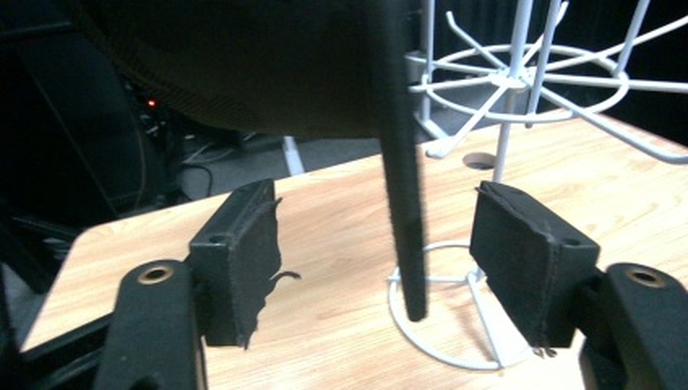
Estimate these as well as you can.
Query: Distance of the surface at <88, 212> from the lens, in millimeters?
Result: 1204 mm.
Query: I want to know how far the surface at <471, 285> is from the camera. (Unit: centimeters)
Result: 32.2 cm.
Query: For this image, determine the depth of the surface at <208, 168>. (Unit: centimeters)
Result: 171.5 cm.
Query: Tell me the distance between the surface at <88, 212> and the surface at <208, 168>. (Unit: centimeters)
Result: 58.8 cm.
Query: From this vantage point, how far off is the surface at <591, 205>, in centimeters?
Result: 40.0 cm.
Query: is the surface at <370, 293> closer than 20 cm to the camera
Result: No.
